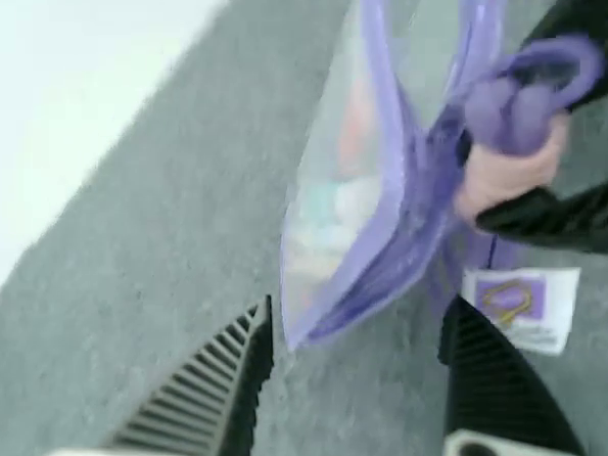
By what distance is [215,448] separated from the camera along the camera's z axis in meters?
0.078

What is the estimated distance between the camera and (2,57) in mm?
401

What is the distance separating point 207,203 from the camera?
0.397m

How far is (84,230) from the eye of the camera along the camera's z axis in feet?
1.521

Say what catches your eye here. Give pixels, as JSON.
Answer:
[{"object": "white tag", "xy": [520, 308]}]

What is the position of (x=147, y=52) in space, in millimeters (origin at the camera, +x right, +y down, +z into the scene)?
(-161, -180, 481)

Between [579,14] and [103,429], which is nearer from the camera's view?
[579,14]

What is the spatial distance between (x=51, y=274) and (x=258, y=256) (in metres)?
0.240

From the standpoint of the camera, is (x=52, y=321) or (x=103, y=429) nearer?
(x=103, y=429)

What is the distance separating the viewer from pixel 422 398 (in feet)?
0.835

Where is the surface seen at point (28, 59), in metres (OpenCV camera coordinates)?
(-0.244, -0.149, 0.414)

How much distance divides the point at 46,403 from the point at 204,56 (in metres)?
0.357

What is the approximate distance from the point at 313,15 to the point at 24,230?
36.0 centimetres

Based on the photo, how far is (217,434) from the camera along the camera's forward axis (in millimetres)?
82

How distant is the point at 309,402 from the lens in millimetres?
283

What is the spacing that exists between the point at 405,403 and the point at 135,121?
399 millimetres

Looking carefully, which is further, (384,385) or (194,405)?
(384,385)

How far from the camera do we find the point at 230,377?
0.097m
